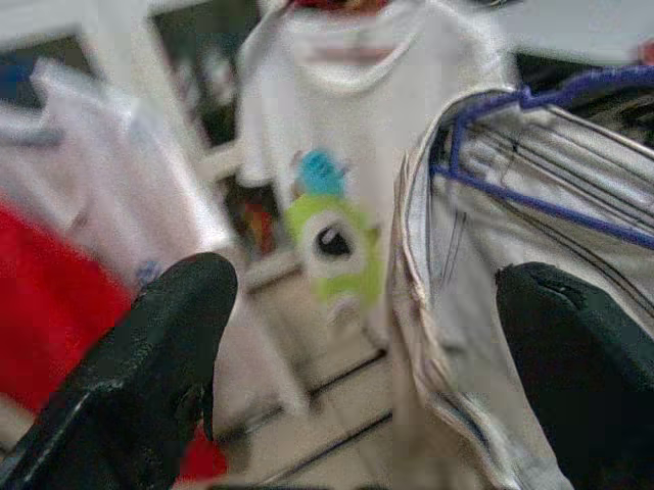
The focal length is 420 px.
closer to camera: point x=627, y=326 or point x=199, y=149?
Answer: point x=627, y=326
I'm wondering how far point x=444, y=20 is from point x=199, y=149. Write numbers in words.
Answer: sixty-six centimetres
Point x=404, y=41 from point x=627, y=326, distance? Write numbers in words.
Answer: forty-eight centimetres
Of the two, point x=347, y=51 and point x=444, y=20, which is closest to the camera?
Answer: point x=444, y=20
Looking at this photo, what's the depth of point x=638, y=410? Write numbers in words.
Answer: six centimetres
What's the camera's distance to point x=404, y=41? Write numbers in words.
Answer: forty-seven centimetres
